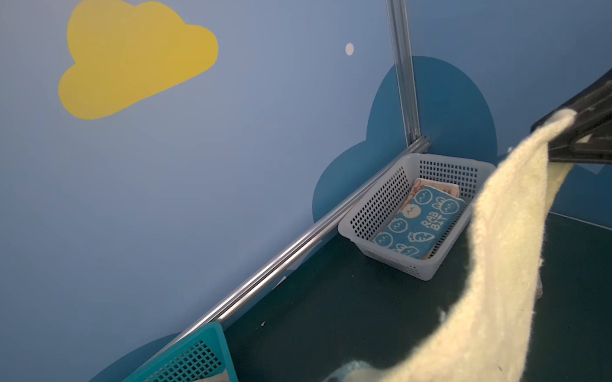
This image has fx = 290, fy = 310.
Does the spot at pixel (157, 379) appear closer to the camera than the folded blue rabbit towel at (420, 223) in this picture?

yes

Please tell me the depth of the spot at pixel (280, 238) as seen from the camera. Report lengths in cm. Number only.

75.0

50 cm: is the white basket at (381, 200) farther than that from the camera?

yes

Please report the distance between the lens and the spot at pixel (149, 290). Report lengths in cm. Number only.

60.6

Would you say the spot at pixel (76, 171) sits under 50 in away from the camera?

yes

